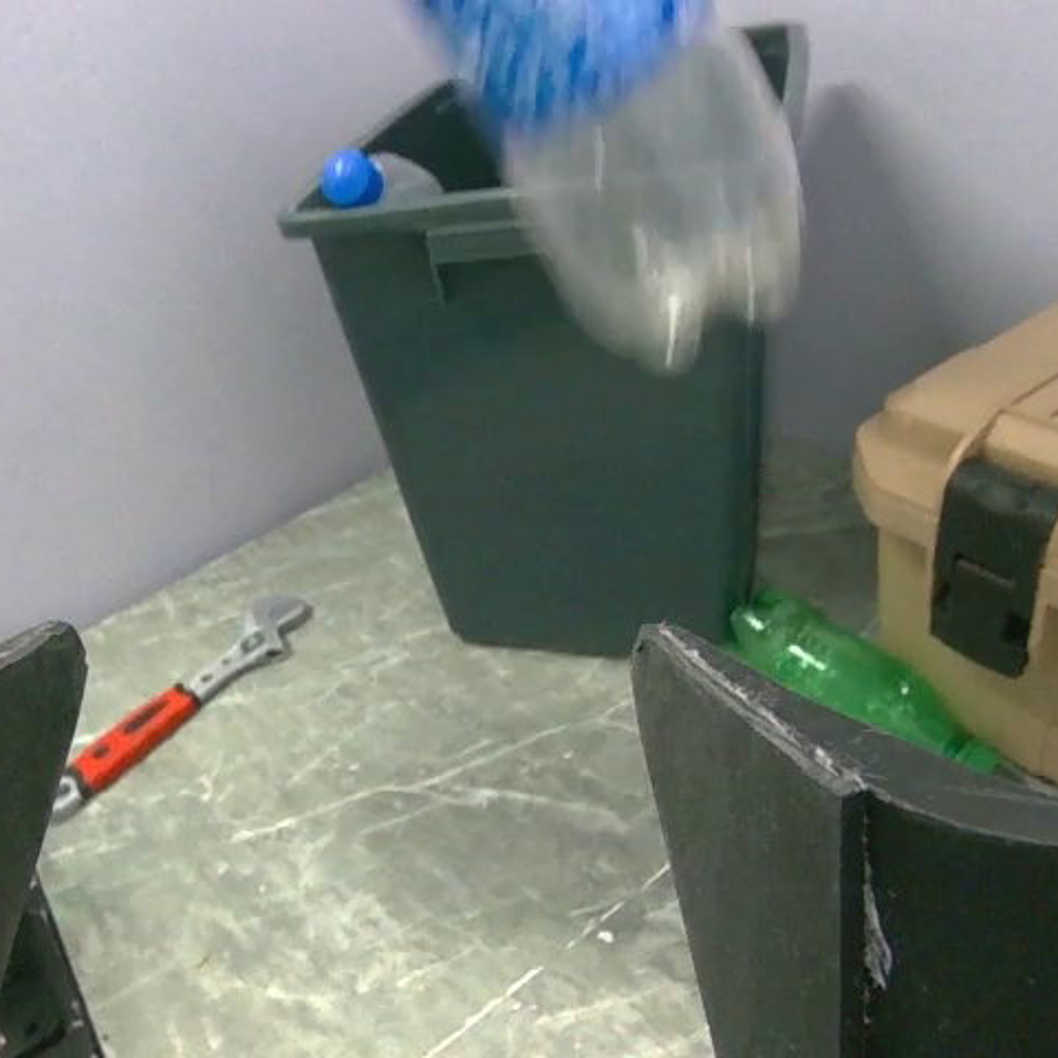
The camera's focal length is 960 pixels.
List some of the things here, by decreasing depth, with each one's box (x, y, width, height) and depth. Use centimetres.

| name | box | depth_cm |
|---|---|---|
| red adjustable wrench | [53, 597, 258, 225] | 70.9 |
| dark green trash bin | [280, 24, 525, 633] | 59.0 |
| green plastic bottle | [732, 591, 271, 183] | 58.5 |

